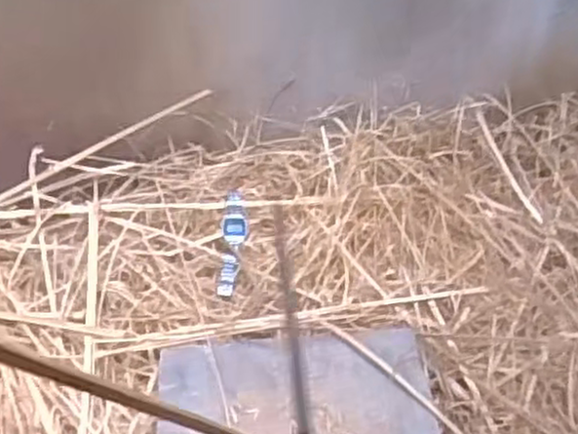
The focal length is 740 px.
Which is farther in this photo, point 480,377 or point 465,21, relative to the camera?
point 465,21

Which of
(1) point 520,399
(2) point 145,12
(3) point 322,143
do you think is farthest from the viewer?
(3) point 322,143

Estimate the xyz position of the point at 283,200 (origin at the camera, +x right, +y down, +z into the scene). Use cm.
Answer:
(-0.8, -2.1, 93.9)

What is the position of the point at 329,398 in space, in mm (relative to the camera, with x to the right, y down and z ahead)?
(40, 179, 731)

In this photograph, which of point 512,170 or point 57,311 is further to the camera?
point 512,170

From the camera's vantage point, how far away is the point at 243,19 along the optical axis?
933 mm

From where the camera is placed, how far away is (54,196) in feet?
3.184

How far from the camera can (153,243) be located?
0.909 meters

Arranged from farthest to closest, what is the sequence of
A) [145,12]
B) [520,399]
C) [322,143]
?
[322,143] > [145,12] > [520,399]

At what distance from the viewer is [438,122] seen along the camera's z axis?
1.026 m

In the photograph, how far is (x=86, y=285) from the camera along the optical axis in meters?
0.876

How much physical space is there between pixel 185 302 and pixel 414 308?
0.268 meters

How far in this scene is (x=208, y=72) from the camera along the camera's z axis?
0.978 metres

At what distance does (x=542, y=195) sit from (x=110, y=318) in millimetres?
578

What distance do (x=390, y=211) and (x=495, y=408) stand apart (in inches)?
10.40

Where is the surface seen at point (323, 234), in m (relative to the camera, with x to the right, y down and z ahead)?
(0.040, 0.021, 0.898)

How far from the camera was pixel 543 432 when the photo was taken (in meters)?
0.799

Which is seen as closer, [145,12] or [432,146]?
[145,12]

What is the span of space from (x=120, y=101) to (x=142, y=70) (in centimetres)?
5.5

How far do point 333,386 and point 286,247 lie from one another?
0.209m

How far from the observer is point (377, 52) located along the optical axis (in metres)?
0.987

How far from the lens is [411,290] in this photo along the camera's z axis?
0.872 meters

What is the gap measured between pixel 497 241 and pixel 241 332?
0.347 meters
